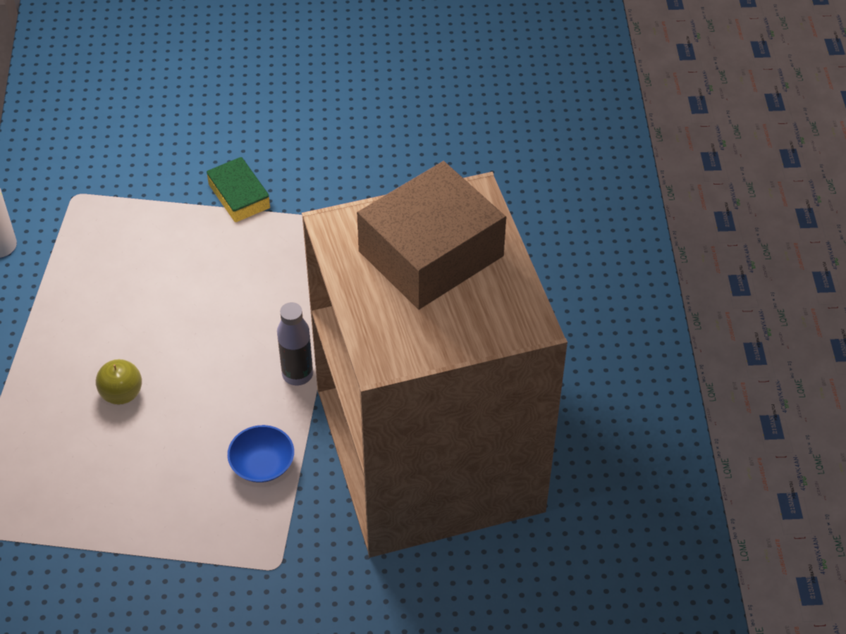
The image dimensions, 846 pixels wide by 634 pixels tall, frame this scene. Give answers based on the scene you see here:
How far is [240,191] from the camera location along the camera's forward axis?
94.06 inches

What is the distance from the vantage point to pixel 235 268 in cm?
233.5

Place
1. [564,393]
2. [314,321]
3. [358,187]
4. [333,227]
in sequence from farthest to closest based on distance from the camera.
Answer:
1. [358,187]
2. [564,393]
3. [314,321]
4. [333,227]

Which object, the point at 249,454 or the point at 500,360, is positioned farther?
the point at 249,454

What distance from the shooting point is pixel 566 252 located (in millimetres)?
2358

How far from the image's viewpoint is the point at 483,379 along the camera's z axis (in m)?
1.789

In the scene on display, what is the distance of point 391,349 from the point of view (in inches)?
69.82

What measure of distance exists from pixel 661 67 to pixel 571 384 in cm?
157.5

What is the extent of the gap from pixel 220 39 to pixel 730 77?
1.399 m

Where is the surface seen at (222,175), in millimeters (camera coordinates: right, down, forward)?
(-311, -220, 2410)

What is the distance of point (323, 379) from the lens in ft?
7.122

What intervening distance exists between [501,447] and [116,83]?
1.052 m

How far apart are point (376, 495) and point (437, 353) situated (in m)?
0.245

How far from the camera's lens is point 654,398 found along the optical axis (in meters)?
2.193

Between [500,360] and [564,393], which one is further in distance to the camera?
[564,393]

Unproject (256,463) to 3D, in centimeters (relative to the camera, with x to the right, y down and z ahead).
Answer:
(-22.6, 19.9, 211.9)

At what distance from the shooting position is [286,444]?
2.119 m

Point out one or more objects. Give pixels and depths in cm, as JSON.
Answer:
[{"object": "bottle", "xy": [295, 345], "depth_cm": 212.9}, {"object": "bowl", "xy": [260, 453], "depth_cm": 212.9}]
